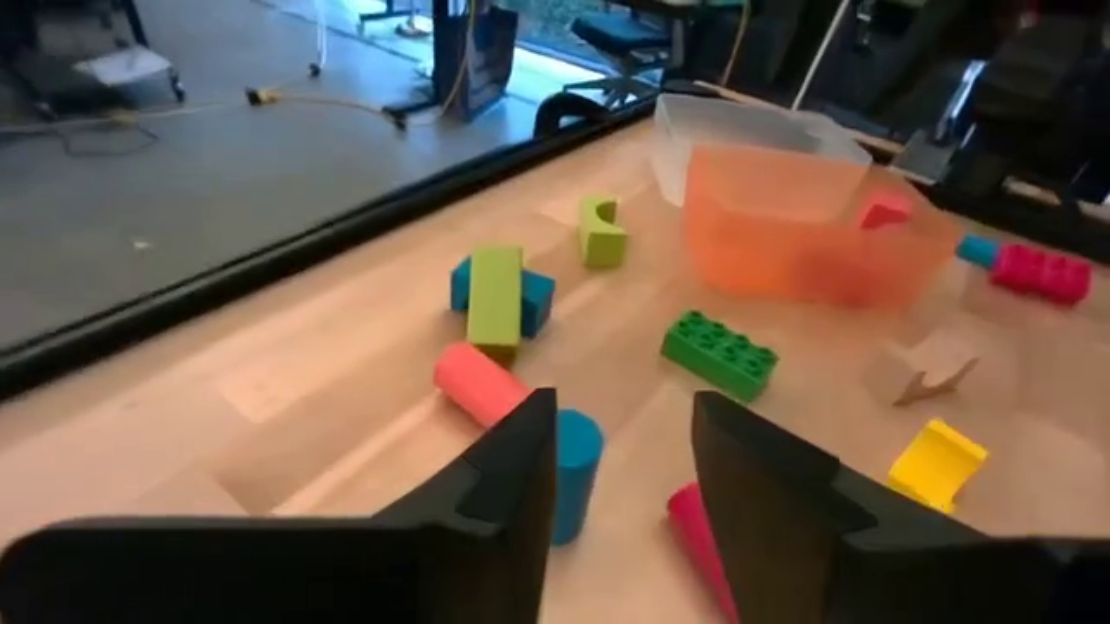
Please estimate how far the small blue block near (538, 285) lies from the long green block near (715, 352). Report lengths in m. Approximately 0.116 m.
